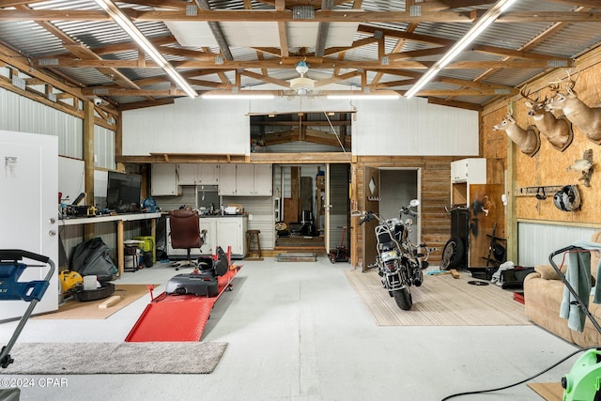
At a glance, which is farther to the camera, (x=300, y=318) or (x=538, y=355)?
(x=300, y=318)

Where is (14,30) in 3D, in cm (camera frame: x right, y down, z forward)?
(-347, -206, 428)

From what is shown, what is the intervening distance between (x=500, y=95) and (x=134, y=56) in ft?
20.8

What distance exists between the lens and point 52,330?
358 centimetres

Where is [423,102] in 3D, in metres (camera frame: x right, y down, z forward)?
(2.64, -2.10, 7.59)

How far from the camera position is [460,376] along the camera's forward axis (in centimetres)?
261

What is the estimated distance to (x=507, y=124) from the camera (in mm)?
5820

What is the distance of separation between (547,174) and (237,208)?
613 cm

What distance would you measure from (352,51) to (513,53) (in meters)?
2.46

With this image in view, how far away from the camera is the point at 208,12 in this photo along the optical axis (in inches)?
139

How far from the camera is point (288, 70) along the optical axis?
7.27 metres

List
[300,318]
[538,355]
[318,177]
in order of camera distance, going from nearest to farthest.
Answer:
[538,355] < [300,318] < [318,177]

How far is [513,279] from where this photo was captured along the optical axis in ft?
17.3

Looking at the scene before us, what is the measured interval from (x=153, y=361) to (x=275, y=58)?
4807mm

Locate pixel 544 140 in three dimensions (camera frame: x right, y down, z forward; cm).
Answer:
(383, -94, 554)

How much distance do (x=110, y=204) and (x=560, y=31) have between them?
7.27m

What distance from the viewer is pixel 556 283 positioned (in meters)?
3.47

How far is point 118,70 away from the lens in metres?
5.73

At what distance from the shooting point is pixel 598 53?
442 centimetres

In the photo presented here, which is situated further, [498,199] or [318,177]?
[318,177]

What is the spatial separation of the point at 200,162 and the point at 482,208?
5989 mm

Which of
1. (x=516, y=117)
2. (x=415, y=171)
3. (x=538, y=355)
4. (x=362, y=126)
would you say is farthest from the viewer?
(x=415, y=171)
